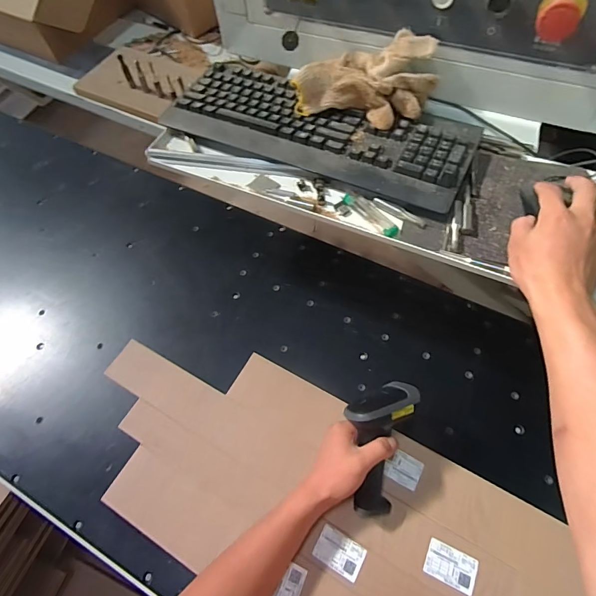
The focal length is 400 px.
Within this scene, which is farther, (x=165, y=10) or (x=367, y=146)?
(x=165, y=10)

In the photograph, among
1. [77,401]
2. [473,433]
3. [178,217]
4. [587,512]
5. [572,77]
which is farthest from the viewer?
[178,217]

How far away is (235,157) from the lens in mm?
581

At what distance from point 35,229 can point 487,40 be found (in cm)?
86.8

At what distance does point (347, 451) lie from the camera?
1.620ft

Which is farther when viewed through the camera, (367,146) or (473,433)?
(473,433)

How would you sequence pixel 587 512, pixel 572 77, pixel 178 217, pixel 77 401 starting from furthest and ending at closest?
1. pixel 178 217
2. pixel 77 401
3. pixel 572 77
4. pixel 587 512

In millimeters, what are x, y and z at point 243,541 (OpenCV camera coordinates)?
(-65, 292, 475)

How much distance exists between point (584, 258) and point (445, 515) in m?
0.363

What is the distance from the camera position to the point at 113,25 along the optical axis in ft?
2.856

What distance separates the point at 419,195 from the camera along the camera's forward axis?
497 mm

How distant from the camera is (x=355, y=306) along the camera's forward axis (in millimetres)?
702

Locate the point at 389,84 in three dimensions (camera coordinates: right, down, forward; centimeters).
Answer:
(12.4, -28.9, 53.5)

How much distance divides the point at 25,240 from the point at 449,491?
0.899 m

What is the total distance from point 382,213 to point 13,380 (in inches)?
26.58

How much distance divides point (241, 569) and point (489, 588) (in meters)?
0.305

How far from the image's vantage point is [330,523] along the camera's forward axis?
1.714 feet

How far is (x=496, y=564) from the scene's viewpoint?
494 mm

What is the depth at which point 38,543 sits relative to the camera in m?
1.032

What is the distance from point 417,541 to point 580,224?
425 mm

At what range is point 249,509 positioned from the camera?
0.540 meters

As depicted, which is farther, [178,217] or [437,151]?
[178,217]

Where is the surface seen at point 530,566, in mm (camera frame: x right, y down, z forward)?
(287, 331, 489)
